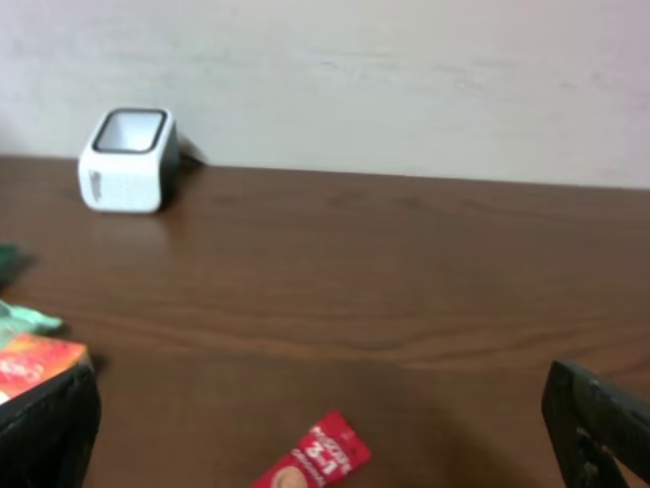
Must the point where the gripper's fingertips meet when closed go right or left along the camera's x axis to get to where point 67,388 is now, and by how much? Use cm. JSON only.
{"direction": "left", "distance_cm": 4.7}

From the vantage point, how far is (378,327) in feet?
1.16

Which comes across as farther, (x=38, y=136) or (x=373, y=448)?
(x=38, y=136)

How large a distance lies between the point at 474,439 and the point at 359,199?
32.7cm

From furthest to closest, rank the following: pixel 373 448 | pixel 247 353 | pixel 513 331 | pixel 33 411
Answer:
pixel 513 331 → pixel 247 353 → pixel 373 448 → pixel 33 411

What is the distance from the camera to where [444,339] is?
0.34 meters

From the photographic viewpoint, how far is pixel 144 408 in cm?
27.7

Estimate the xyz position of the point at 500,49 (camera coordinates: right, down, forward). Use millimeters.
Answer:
(208, -230, 522)

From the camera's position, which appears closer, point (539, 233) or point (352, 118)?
point (539, 233)

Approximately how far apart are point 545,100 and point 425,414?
444mm

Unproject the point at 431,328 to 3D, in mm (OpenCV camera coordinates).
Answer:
(85, 68, 354)

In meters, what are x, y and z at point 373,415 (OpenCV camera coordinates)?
(0.031, 0.110, 0.283)

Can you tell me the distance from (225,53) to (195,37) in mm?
40

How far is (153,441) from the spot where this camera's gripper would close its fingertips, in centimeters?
20.9

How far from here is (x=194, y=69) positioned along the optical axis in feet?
1.80

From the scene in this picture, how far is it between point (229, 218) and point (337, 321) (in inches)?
7.86

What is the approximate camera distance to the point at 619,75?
531 mm

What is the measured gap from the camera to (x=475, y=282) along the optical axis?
1.347 feet

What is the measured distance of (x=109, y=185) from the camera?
0.47 meters

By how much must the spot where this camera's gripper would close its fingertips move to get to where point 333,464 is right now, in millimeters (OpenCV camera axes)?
(8, 91, 155)

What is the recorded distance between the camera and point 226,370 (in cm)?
30.8

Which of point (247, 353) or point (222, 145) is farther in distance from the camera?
point (222, 145)

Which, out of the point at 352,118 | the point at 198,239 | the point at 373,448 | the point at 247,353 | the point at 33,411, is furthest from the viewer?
the point at 352,118

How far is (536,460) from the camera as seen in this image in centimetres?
26.2

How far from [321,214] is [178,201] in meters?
0.17

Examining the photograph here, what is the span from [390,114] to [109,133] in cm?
34.3

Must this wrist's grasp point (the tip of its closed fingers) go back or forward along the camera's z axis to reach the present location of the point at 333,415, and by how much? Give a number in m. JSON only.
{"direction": "forward", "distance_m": 0.182}
